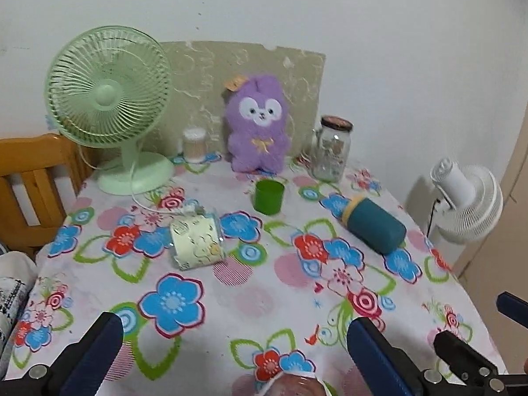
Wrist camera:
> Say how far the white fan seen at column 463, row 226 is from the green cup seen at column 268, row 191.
That's roughly 26.0 inches.
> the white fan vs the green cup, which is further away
That's the white fan.
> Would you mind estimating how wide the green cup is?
Close to 2.0 inches.
